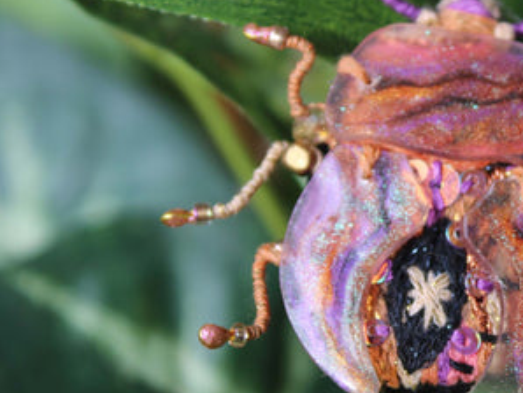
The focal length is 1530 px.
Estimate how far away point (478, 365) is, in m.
0.172
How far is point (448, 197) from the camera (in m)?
0.176
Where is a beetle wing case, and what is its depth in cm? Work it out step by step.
Position in the image: (346, 255)
Endpoints: (323, 371), (364, 150)
Size in pixels = √((364 - 323)² + (371 - 150)²) = 225 px
Physical size ≈ 2.5 cm
Depth = focal length × physical size / size in pixels = 1530 × 2.5 / 225 = 17.0 cm
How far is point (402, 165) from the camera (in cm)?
17.5
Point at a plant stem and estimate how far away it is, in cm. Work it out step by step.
Position in the image: (214, 125)
Endpoints: (132, 35), (285, 227)
Size in pixels = √((285 - 132)² + (227 - 35)²) = 246 px
Physical size ≈ 3.5 cm
Depth = focal length × physical size / size in pixels = 1530 × 3.5 / 246 = 21.8 cm
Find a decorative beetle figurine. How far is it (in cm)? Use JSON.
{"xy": [441, 207], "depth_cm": 17.5}
